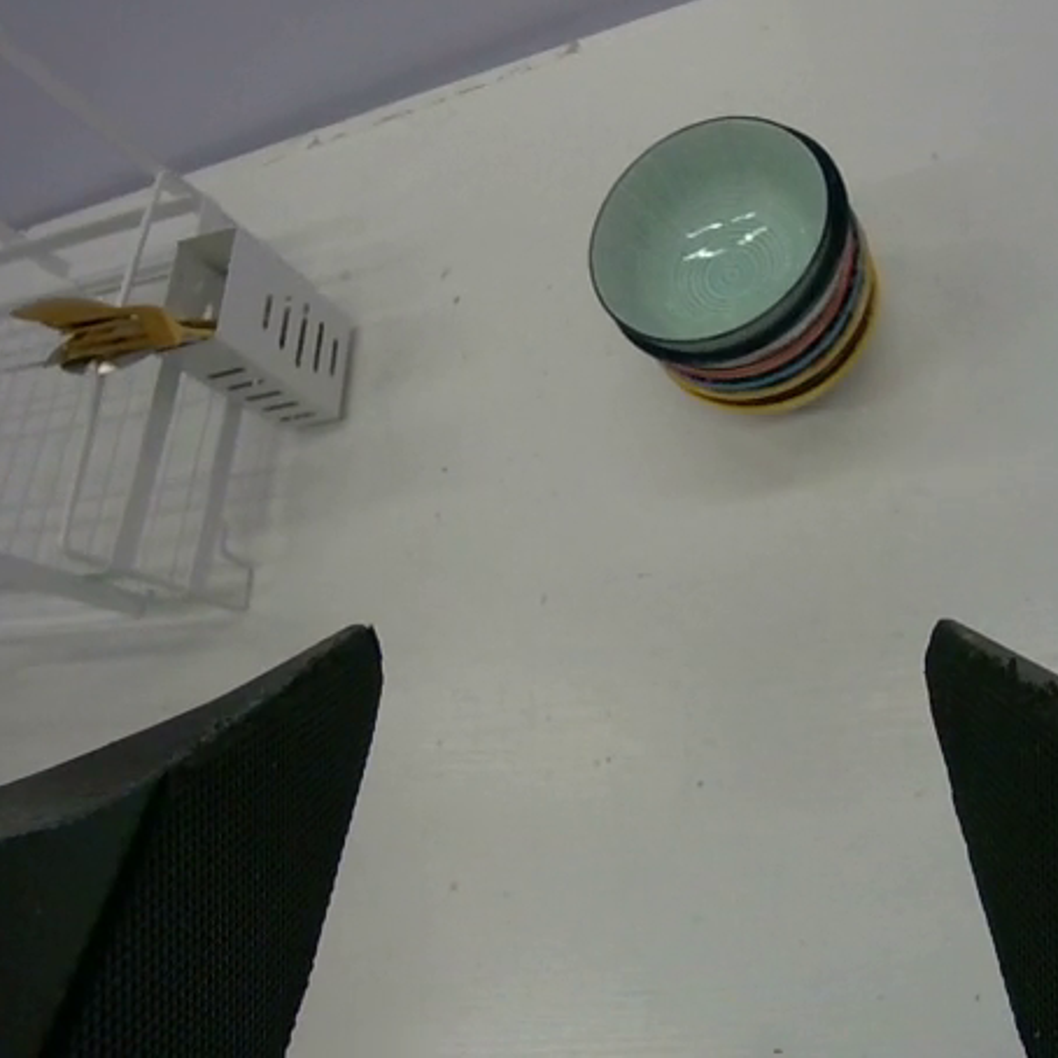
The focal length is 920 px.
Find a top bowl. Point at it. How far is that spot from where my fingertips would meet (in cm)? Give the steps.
Where the fingertips would meet: at (653, 624), depth ≈ 14.9 cm
Top bowl: at (707, 231), depth ≈ 42.1 cm
Ahead = object depth − fingertip depth = 42.1 − 14.9 = 27.2 cm
Right of the fingertips ≈ 2.2 cm
Down from the fingertips ≈ -14.7 cm
Straight-line distance = √(ahead² + right² + down²) = √(27.2² + 2.2² + (-14.7)²) = 31.0 cm
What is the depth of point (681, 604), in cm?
49.3
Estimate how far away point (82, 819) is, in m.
0.08
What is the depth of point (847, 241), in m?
0.39
